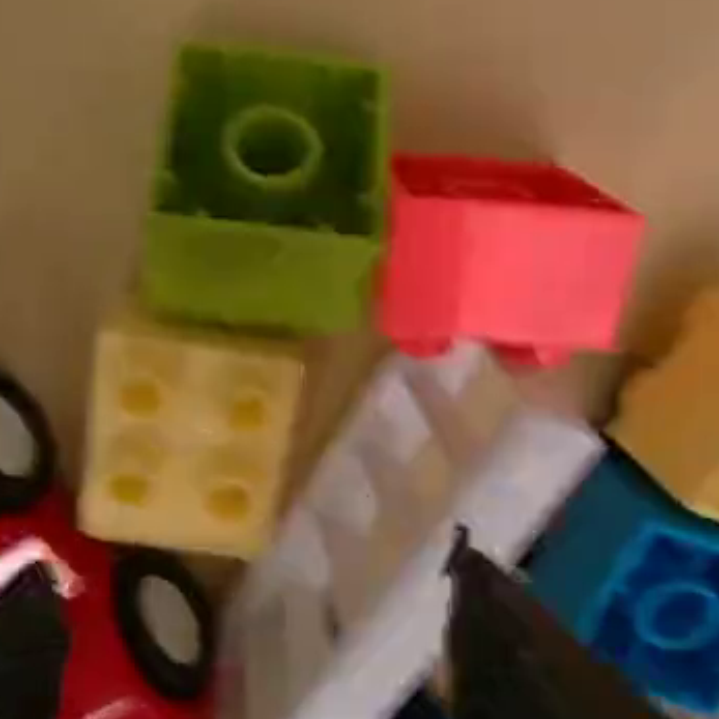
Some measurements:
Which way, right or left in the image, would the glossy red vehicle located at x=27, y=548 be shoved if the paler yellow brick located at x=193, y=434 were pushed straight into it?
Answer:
left
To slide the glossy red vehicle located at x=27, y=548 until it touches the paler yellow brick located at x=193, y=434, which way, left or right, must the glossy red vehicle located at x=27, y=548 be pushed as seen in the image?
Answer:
right
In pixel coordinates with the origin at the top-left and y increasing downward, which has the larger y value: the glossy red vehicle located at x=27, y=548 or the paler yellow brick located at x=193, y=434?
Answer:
the glossy red vehicle
